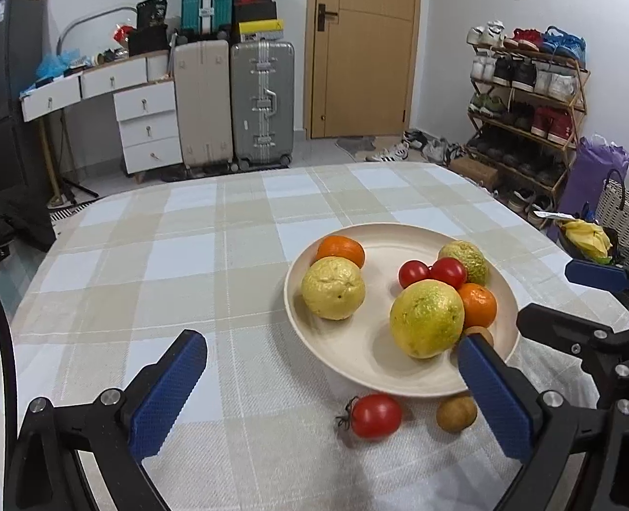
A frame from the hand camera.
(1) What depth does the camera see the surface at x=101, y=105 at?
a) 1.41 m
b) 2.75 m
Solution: a
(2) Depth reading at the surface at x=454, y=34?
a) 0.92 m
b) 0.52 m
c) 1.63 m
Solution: c
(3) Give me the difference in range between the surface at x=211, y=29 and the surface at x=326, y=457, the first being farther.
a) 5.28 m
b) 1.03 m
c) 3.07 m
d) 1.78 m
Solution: b
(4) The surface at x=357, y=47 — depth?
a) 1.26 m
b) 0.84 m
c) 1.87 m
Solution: c
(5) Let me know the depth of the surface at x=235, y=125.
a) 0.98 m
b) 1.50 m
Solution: b
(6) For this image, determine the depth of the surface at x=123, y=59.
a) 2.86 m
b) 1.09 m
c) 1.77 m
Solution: b
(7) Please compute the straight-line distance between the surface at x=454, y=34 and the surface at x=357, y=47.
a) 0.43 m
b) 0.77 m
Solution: b
